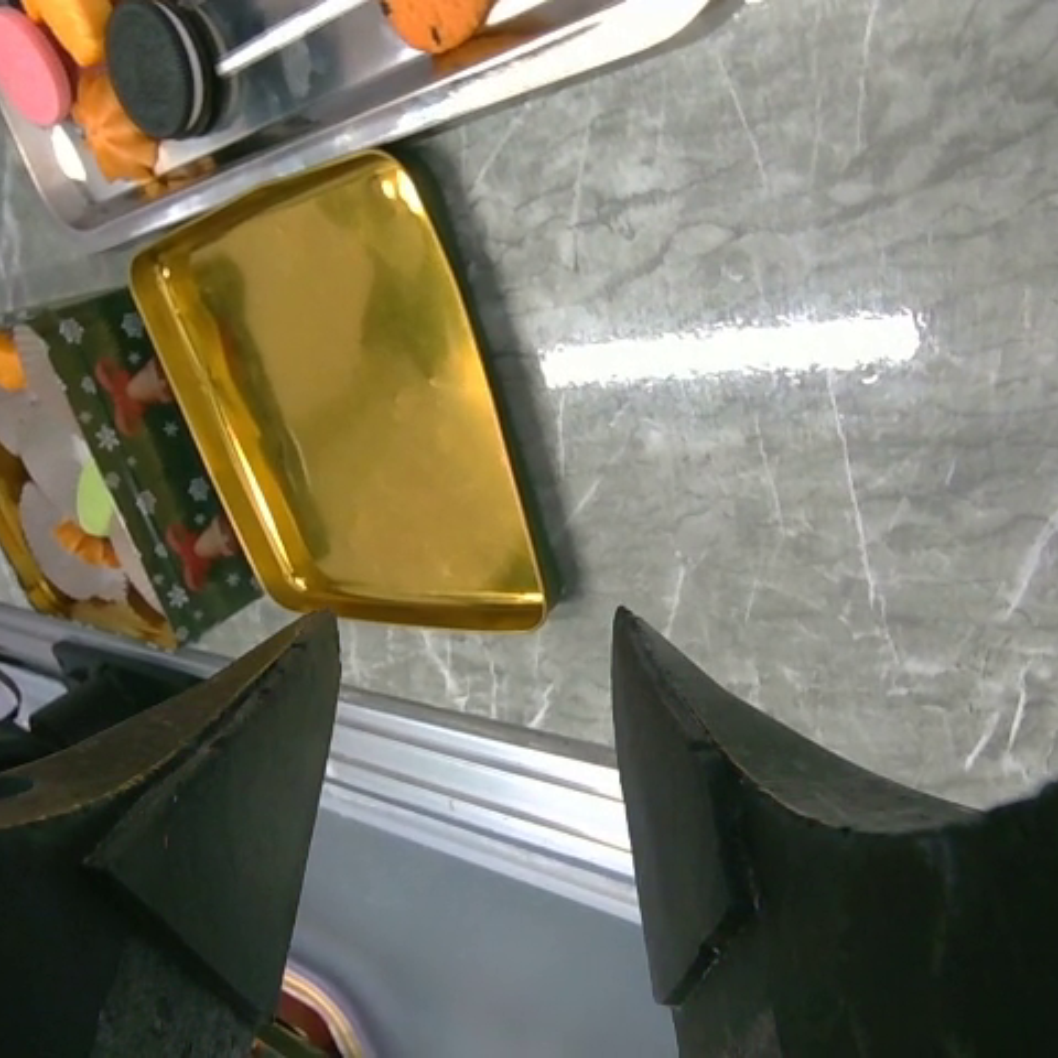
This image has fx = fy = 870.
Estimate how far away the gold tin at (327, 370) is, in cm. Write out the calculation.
Physical span: about 18.0 cm
Edge pixels: (257, 193), (430, 625)
Span in pixels = sqrt((430 - 257)^2 + (625 - 193)^2) = 465 px
Distance = focal length * physical span / span in pixels = 870 * 18.0 / 465 = 33.7 cm
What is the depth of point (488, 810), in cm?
42.2
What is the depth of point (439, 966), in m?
0.536
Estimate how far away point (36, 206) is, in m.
0.416
